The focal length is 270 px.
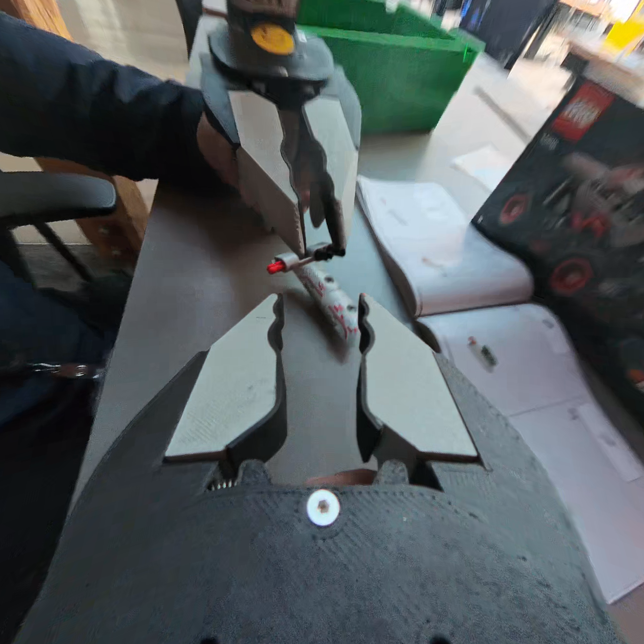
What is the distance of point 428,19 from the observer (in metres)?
0.415

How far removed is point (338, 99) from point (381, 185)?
0.174m

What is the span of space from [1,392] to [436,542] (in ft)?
0.933

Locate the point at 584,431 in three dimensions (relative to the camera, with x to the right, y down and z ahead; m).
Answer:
(0.198, 0.083, 0.204)

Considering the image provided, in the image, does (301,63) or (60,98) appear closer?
(301,63)

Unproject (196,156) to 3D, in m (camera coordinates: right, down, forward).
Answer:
(-0.111, -0.147, 0.239)

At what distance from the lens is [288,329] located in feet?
0.682

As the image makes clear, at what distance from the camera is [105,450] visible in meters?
0.148

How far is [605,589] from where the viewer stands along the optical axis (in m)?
0.154

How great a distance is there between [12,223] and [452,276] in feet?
1.694

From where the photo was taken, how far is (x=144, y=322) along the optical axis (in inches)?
7.52

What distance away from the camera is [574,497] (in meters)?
0.177

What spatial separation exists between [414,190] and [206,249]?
26.1 centimetres

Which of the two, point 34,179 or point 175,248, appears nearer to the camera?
point 175,248

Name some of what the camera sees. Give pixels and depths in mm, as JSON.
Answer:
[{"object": "assembly", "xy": [292, 260], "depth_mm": 132}, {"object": "chair", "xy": [52, 195], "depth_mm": 348}, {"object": "green bin", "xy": [400, 76], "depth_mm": 346}, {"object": "lego set box", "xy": [575, 209], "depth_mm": 227}]

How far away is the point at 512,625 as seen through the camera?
0.038 metres

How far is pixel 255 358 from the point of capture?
0.091 m

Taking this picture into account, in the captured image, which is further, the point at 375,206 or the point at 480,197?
the point at 480,197
